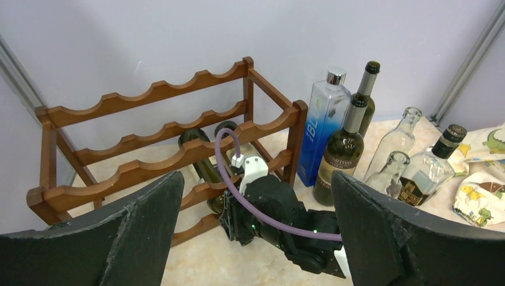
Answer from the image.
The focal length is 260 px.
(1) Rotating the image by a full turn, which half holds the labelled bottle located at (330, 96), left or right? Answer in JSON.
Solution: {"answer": "right"}
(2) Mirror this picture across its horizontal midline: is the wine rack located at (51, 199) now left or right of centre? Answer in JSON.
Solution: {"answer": "left"}
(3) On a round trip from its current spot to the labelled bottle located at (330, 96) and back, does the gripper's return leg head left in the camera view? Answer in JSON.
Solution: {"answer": "yes"}
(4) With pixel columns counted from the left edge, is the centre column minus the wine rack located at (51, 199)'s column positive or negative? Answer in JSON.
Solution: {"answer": "positive"}
